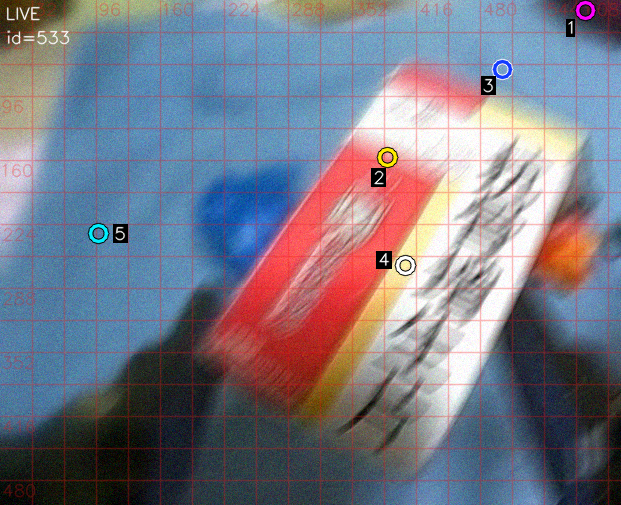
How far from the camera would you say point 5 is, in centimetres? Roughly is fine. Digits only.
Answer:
50
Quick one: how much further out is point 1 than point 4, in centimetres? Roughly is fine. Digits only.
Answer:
48
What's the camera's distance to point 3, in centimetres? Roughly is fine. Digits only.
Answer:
53
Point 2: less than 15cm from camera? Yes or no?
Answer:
yes
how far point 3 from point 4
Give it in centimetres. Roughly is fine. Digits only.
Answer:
50
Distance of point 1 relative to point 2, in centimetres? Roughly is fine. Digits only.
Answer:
63
